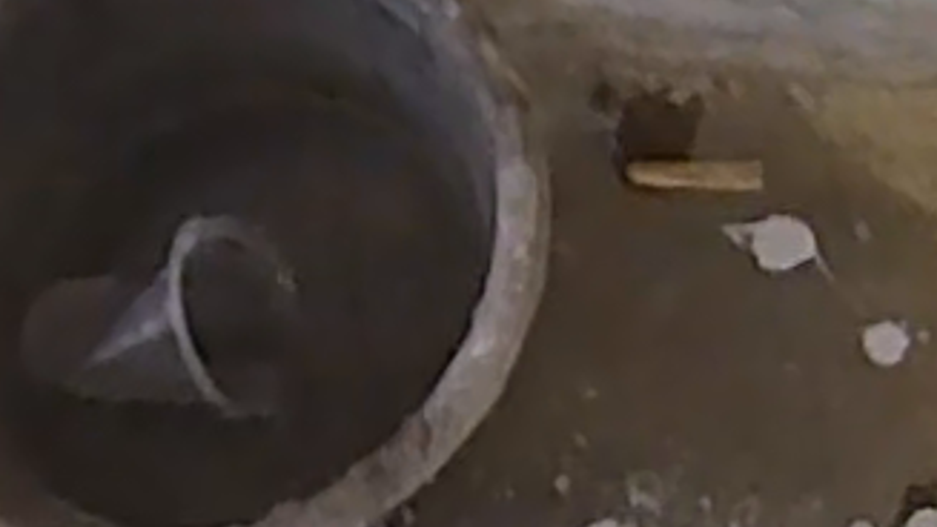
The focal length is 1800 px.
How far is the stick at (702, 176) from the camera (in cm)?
79.7
